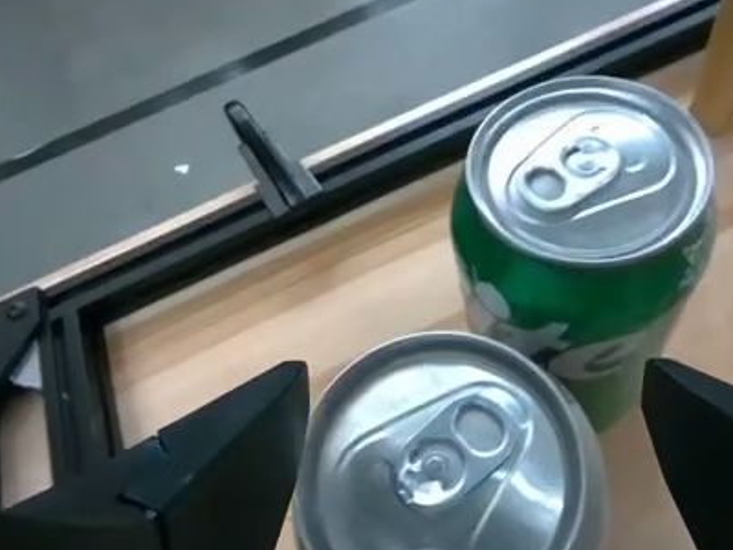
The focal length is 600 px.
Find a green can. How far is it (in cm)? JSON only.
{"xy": [592, 226], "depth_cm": 12.3}
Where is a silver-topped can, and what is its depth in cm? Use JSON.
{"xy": [442, 473], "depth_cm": 10.9}
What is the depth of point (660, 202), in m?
0.124
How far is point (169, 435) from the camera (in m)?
0.075
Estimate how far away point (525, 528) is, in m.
0.105
